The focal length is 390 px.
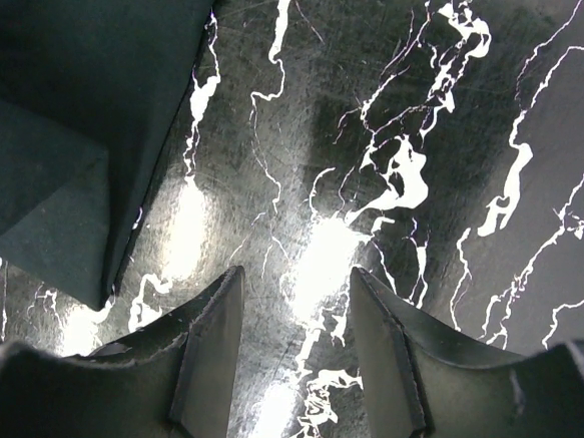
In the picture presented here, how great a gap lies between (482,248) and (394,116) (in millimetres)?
88

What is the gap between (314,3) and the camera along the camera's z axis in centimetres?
20.3

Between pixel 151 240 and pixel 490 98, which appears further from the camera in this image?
pixel 151 240

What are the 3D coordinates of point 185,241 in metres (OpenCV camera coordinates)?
(-0.069, 0.014, 0.258)

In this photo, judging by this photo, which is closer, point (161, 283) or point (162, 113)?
point (162, 113)

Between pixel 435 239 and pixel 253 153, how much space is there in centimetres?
11.5

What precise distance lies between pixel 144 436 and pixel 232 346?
0.07 meters

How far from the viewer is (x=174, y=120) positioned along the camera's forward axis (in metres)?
0.24

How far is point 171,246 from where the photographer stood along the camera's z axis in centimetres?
26.1

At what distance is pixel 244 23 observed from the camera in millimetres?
214

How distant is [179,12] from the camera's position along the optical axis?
0.718ft

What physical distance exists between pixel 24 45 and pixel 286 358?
26.0cm

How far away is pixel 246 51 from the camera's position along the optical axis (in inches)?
8.56

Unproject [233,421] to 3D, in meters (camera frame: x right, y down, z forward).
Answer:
(-0.043, 0.151, 0.290)

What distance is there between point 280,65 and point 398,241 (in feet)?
0.39

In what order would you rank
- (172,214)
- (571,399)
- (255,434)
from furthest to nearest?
1. (255,434)
2. (172,214)
3. (571,399)

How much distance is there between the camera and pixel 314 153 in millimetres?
224

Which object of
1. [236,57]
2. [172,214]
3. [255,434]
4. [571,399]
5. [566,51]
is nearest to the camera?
[571,399]

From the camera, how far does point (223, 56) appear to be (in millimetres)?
221

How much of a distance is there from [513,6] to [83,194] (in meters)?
0.26

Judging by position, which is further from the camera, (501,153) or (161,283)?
(161,283)

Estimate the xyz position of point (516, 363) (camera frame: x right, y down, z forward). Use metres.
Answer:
(0.024, 0.016, 0.041)

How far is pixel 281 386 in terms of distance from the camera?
271mm
